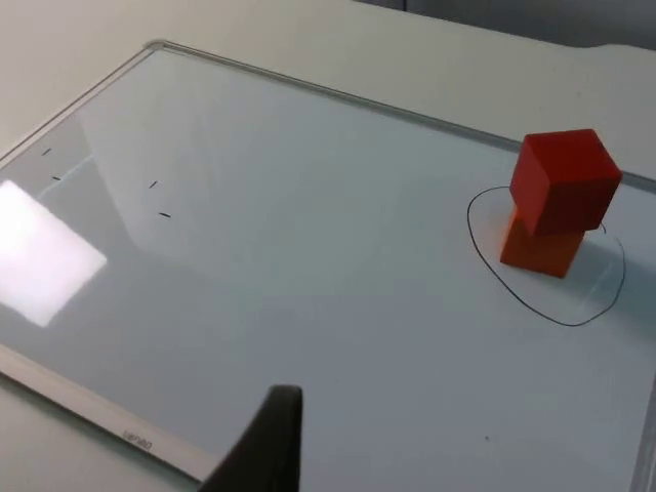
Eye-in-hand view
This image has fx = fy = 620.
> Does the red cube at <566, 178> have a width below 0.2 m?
yes
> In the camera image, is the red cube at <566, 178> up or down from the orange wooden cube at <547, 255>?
up
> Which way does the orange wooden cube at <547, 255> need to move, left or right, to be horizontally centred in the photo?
left
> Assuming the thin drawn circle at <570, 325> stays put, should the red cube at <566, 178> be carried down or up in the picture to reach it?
down
